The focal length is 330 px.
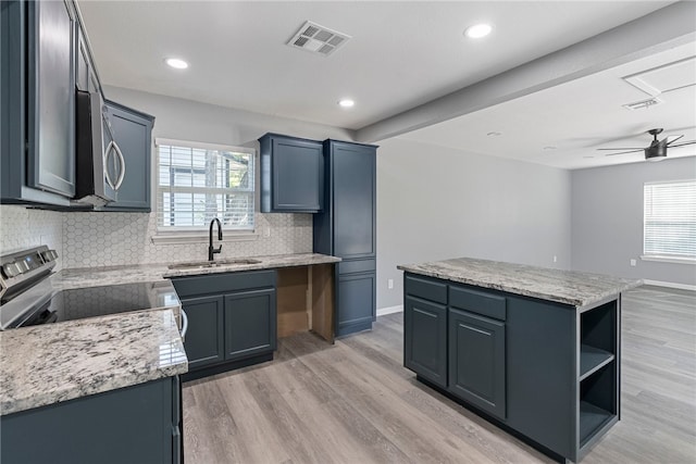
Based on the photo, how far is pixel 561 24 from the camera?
200cm

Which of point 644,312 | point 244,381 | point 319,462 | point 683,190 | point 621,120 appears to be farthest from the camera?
point 683,190

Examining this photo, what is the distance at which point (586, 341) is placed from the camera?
88.2 inches

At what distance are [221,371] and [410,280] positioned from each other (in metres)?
1.84

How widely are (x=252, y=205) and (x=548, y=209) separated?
6.53 meters

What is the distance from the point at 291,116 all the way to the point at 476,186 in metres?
3.57

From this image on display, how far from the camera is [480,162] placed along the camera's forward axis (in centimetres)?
589

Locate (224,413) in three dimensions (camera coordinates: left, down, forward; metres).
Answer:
(0.87, 1.27, 2.33)

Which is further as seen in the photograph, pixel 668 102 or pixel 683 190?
pixel 683 190

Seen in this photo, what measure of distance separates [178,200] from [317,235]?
154cm

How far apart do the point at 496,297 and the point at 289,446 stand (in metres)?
1.56

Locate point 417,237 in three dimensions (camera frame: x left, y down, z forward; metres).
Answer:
(-1.05, 0.08, 5.04)

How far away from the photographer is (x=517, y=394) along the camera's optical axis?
78.8 inches

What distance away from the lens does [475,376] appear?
87.7 inches

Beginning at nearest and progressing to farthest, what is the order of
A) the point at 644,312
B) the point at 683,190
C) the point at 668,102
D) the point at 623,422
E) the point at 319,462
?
1. the point at 319,462
2. the point at 623,422
3. the point at 668,102
4. the point at 644,312
5. the point at 683,190

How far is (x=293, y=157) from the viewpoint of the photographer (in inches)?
142

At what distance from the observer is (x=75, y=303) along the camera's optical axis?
168 cm

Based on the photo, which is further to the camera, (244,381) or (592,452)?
(244,381)

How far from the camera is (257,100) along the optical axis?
10.9ft

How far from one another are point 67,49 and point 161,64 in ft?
5.35

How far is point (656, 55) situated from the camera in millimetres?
2420

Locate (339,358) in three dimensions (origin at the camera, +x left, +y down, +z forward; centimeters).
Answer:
(8, 124, 327)

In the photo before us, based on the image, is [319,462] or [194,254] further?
[194,254]
